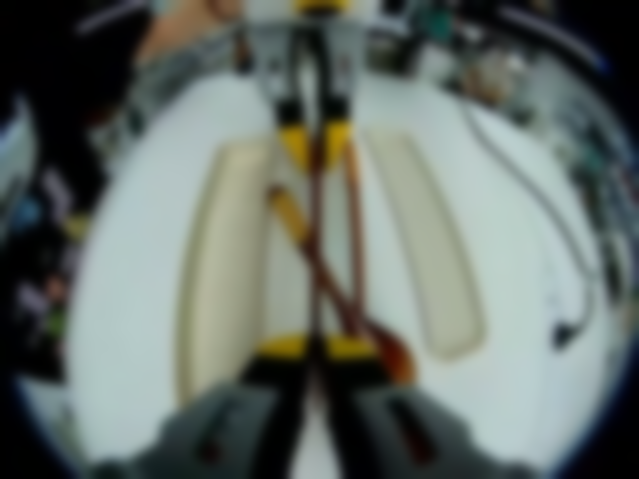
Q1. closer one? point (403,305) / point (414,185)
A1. point (403,305)

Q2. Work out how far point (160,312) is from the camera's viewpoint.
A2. 12 centimeters

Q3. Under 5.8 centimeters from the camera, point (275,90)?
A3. no

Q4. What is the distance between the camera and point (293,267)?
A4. 14 centimeters

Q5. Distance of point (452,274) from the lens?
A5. 14 centimeters

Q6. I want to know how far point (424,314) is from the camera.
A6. 13 centimeters

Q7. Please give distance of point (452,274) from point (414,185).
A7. 9 centimeters

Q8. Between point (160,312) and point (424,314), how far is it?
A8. 19 centimeters

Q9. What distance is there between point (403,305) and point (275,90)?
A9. 18 centimeters

